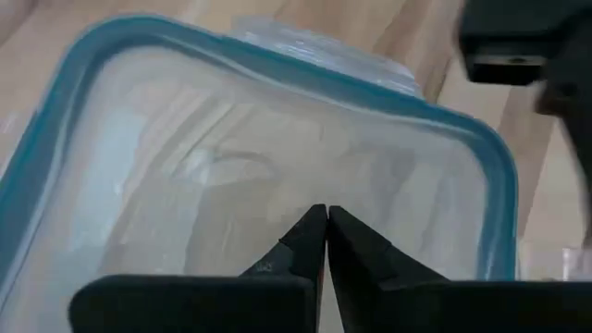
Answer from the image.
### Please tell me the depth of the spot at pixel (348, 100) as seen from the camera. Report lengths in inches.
7 in.

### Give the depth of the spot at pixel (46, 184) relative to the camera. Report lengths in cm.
14 cm.

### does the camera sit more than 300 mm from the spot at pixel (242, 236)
No.

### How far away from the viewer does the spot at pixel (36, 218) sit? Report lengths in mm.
134 mm.

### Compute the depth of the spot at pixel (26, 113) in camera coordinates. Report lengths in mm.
131 mm.

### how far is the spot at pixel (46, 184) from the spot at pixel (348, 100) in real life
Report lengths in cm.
16 cm.

